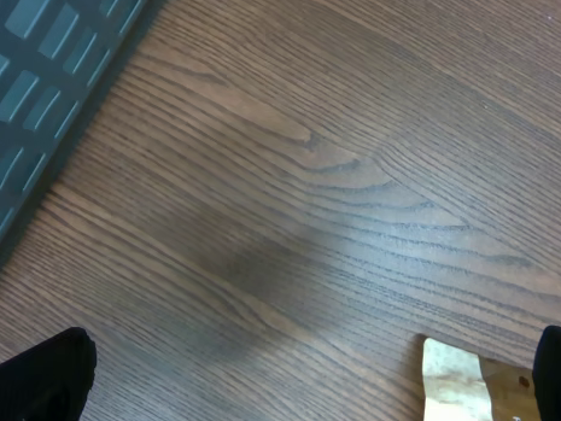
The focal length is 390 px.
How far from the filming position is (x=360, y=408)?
0.28 metres

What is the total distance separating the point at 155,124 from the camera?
288mm

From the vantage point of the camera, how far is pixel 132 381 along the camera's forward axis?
0.28 metres

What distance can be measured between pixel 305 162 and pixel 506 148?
0.494 ft

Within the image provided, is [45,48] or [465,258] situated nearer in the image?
[45,48]

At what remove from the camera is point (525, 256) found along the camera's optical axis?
27.7 centimetres

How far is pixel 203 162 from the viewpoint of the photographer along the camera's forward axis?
0.29 m

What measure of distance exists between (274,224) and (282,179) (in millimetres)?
34

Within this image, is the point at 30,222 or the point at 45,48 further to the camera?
the point at 30,222

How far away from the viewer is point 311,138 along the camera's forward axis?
0.28 meters

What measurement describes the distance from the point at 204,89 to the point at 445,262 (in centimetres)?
21.6

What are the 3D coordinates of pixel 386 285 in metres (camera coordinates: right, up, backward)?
(0.077, -0.054, -0.279)

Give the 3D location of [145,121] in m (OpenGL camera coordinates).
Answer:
(-0.097, 0.064, -0.289)

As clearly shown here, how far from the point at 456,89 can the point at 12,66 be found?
0.893 ft

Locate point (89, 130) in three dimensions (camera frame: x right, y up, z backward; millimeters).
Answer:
(-136, 57, -289)

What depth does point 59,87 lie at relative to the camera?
218 mm

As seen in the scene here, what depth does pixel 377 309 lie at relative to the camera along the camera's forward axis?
27.8 cm

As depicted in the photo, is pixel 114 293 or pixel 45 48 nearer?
pixel 45 48

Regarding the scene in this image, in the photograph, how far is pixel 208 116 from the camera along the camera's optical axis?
28.8 centimetres

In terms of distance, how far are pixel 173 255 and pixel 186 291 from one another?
2.7 centimetres

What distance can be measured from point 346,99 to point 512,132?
0.417 feet
